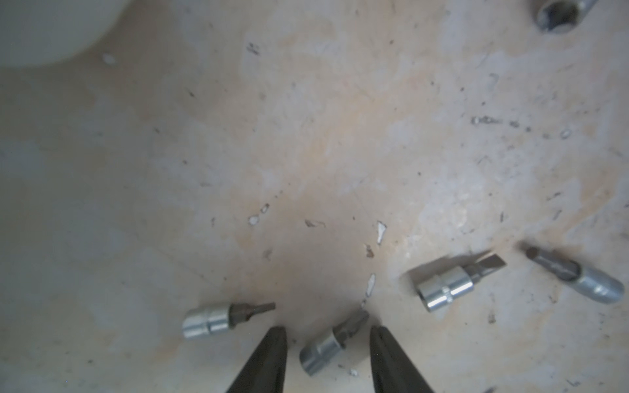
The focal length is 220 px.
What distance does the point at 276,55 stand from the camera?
68 mm

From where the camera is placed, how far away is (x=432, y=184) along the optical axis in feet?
0.256

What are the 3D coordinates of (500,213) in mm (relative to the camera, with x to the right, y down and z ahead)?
(66, 3, 81)

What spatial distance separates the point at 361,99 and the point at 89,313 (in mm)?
132

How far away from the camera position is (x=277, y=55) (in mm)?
68

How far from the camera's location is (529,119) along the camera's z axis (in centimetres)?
7.3

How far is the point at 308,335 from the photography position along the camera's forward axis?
0.299 ft

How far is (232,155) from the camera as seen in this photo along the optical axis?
0.075 meters

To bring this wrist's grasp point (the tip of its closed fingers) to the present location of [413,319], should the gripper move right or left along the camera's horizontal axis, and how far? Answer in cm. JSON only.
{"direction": "right", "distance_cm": 3.8}

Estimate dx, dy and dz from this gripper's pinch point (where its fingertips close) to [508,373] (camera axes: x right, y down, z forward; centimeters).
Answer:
(8.5, 2.1, 0.3)

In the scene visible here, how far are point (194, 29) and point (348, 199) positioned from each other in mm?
69

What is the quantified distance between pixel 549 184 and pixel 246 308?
0.119 metres

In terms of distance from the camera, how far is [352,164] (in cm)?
7.6

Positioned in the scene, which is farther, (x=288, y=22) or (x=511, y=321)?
(x=511, y=321)

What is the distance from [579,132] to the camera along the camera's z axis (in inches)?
2.91

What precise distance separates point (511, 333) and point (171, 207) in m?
0.145

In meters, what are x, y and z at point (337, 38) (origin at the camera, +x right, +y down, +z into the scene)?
(0.006, -0.047, 0.067)

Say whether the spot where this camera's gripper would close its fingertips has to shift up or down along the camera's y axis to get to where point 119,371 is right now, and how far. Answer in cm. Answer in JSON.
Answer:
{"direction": "down", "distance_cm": 1.9}

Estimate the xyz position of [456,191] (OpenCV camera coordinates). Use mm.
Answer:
(49, -4, 79)

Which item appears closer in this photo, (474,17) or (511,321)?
(474,17)

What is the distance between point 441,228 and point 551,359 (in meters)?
0.082

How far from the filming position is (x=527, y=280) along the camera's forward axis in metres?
0.087

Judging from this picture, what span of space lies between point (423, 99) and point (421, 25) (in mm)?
20

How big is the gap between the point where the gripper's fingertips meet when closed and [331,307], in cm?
1.5
